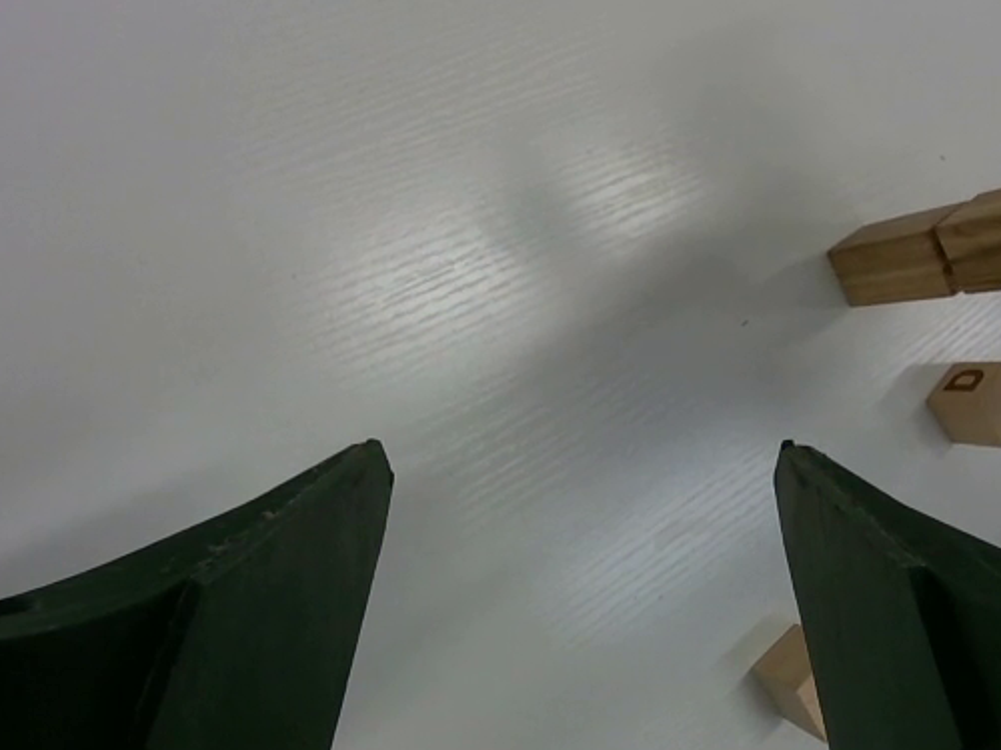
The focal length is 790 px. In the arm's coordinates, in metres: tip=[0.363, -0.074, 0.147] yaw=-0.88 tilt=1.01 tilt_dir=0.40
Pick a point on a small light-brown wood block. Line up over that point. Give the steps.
Small light-brown wood block: pixel (977, 403)
Spot straight below the gripper: (432, 445)
Offset right in the picture ≈ 0.247 m
Offset up in the picture ≈ 0.015 m
Picture right, in the arm's axes = (cos(yaw), sin(yaw)) = (cos(-0.88), sin(-0.88)) = (0.637, -0.771)
Picture up, in the arm's axes = (-sin(yaw), cos(yaw)) = (0.771, 0.637)
Move = offset right × picture right + offset up × picture up = 0.247 × (0.637, -0.771) + 0.015 × (0.771, 0.637) = (0.169, -0.181) m
Goal = tip + move = (0.363, -0.074) + (0.169, -0.181) = (0.532, -0.255) m
Distance to move = √(0.169² + (-0.181)²) = 0.248 m
Lined up already (within 0.02 m)? 0.248 ≥ 0.02, so no
